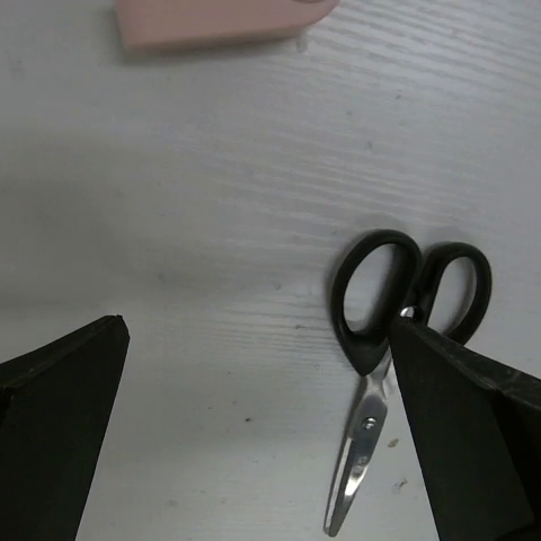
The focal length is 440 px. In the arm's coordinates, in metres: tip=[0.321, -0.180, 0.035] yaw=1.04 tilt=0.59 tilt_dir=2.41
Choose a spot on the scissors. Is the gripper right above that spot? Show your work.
Scissors: at (366, 351)
Spot straight below the gripper: (251, 301)
Offset right in the picture ~ 0.046 m
Offset up in the picture ~ -0.023 m
Picture right, in the arm's axes = (cos(yaw), sin(yaw)) = (cos(1.04), sin(1.04)) = (0.506, 0.862)
Picture up, in the arm's axes = (-sin(yaw), cos(yaw)) = (-0.862, 0.506)
Move = offset right * picture right + offset up * picture up = 0.046 * (0.506, 0.862) + (-0.023) * (-0.862, 0.506) = (0.043, 0.028) m
New position = tip + move = (0.321, -0.180) + (0.043, 0.028) = (0.364, -0.152) m
Distance to move = sqrt(0.043**2 + 0.028**2) = 0.051 m
Lined up (within 0.02 m)? 0.051 >= 0.02, so no
